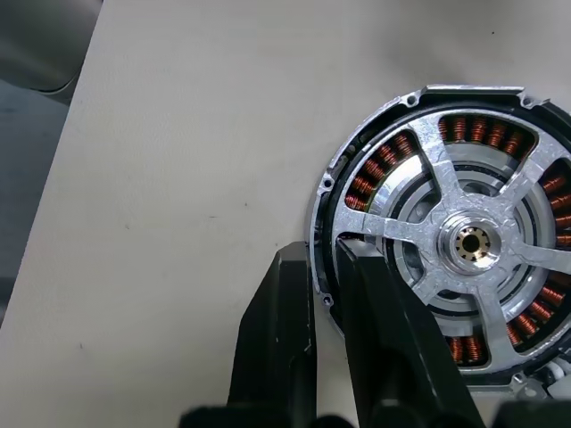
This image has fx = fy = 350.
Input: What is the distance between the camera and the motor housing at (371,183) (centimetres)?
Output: The camera is 11.0 cm from the motor housing at (371,183).
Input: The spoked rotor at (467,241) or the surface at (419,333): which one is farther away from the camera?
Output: The spoked rotor at (467,241), by depth.
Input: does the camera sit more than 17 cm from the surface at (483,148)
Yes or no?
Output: no
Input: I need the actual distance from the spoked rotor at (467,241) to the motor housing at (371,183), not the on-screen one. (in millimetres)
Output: About 33 mm, straight-line.
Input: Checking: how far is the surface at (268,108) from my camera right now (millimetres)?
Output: Roughly 121 mm.
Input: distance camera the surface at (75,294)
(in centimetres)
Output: Close to 11.2 cm.
